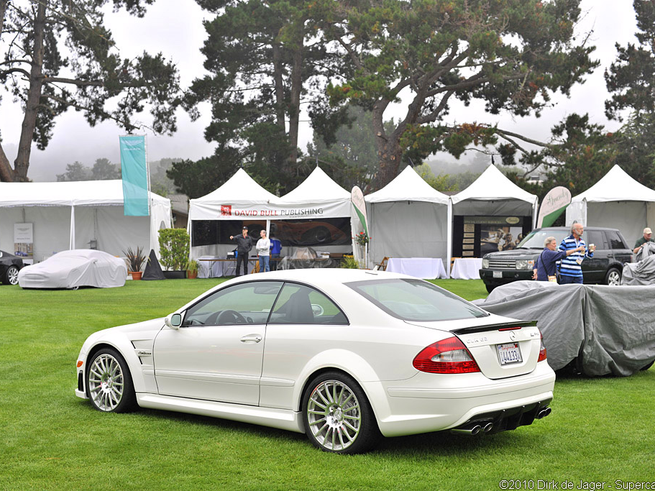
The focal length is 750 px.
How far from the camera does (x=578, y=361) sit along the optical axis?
28.7 feet

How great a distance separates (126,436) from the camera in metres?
6.15

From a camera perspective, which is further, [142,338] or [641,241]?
[641,241]

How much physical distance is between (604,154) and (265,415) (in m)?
33.7

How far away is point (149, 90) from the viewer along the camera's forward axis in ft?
134

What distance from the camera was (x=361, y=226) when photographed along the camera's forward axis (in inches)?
1077

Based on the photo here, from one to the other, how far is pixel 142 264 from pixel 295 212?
6.49m

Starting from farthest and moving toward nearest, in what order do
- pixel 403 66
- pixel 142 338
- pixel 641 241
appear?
pixel 403 66, pixel 641 241, pixel 142 338

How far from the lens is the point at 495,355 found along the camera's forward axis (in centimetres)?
542

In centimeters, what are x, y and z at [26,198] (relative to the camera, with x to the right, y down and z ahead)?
(-1158, -182, 2863)

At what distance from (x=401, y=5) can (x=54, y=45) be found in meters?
20.5

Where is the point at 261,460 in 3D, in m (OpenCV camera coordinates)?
(-0.48, 1.56, 5.43)

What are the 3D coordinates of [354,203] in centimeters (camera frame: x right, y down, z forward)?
(97, -148, 2651)

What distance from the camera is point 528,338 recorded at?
227 inches

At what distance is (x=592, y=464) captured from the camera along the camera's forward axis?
530 cm

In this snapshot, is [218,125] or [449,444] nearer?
[449,444]

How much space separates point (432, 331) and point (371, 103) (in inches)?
1502

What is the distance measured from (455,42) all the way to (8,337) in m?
29.2

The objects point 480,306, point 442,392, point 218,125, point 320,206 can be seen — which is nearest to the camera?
point 442,392

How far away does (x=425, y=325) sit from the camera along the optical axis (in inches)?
214

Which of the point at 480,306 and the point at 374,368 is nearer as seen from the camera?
the point at 374,368

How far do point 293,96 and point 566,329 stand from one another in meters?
38.4

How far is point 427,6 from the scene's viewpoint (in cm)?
3584
